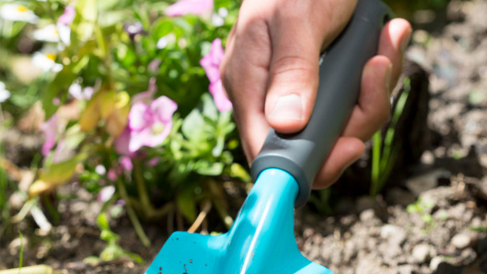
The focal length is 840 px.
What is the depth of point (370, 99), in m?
0.467
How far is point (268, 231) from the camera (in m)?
0.424
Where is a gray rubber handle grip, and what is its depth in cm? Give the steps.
Position in the image: (327, 100)
Edges: (296, 205), (380, 2)
Apparent size = sqrt((380 - 296)**2 + (205 - 2)**2) = 220 px
Physical size ~ 11.7 cm
Depth = focal length * physical size / apparent size = 840 * 11.7 / 220 = 44.7 cm
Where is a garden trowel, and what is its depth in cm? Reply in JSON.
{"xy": [258, 212], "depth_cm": 42.6}
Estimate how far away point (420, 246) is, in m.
0.495
